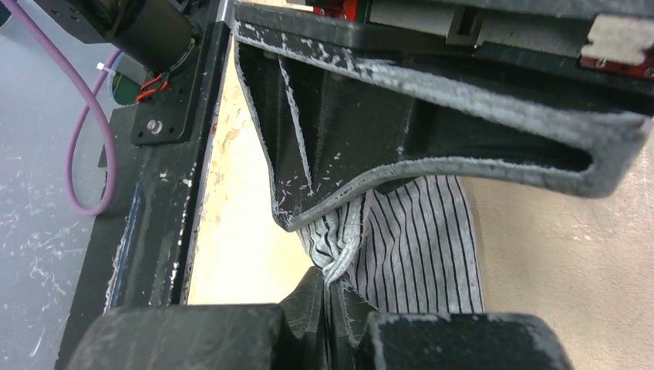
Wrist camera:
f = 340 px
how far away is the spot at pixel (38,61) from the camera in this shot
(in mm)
456 millimeters
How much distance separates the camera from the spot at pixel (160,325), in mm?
32 millimeters
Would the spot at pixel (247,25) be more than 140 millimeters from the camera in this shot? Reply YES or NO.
NO
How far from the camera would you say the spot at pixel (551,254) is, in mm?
176 millimeters
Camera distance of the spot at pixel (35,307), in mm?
312 millimeters
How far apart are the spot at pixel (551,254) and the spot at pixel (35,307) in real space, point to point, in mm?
427 millimeters
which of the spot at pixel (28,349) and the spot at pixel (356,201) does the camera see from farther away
The spot at pixel (28,349)
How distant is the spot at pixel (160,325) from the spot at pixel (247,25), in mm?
87 millimeters
